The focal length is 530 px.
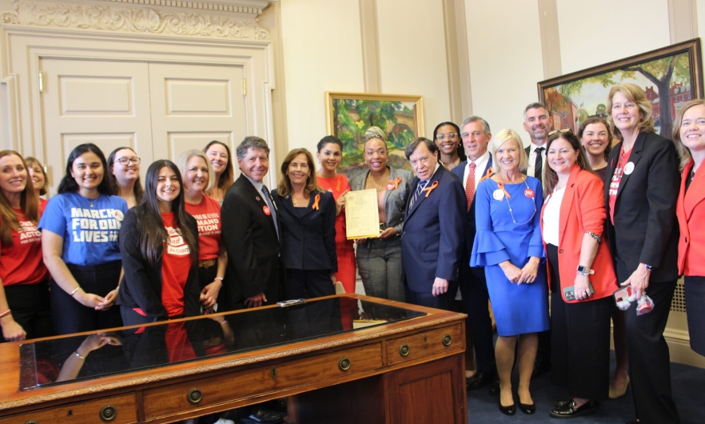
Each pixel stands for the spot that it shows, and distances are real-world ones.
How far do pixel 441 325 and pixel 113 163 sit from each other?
6.92ft

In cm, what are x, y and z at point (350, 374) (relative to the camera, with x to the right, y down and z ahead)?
(-1, 63, 203)

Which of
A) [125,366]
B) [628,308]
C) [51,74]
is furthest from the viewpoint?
[51,74]

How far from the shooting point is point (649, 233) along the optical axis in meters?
2.59

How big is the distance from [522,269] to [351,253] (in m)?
1.21

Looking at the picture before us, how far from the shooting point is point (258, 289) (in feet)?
10.1

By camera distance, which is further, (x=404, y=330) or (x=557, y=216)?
(x=557, y=216)

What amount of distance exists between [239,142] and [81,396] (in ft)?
13.1

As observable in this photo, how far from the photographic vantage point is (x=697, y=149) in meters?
2.52

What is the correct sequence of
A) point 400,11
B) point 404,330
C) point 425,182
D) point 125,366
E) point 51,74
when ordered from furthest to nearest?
point 400,11
point 51,74
point 425,182
point 404,330
point 125,366

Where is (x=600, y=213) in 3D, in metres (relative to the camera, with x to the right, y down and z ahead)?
(1.36, 0.01, 2.87)

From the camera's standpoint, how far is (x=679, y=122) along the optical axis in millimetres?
2605

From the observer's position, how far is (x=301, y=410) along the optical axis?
291cm

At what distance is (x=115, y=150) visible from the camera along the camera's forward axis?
10.2 ft

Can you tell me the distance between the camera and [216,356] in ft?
5.94

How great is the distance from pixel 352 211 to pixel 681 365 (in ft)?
9.16

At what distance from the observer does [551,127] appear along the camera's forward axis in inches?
187

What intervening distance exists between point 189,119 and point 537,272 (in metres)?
3.66

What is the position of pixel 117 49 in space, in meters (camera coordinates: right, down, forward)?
(-2.17, -1.51, 4.87)

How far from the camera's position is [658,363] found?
265 centimetres

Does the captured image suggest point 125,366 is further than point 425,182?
No

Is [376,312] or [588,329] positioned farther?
[588,329]

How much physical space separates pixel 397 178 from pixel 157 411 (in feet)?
7.82
